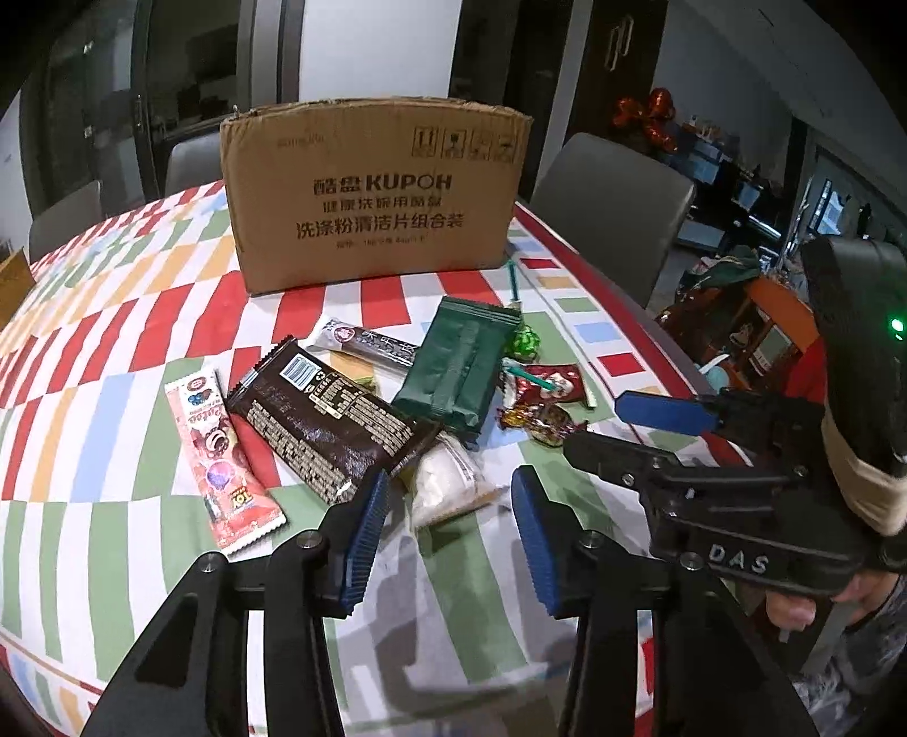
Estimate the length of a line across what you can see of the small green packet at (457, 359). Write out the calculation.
Actual size ~ 4.8 cm
Opposite edges: (422, 344), (497, 378)
Size in pixels = sqrt((497 - 422)**2 + (378 - 344)**2) = 82 px
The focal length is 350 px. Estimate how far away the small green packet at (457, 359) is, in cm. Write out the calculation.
Depth = focal length * actual size / size in pixels = 350 * 4.8 / 82 = 20.5 cm
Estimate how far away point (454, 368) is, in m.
0.19
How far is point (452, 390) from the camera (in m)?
0.18
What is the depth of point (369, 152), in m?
0.20
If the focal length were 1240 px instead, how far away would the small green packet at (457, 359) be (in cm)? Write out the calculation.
Depth = focal length * actual size / size in pixels = 1240 * 4.8 / 82 = 72.6 cm
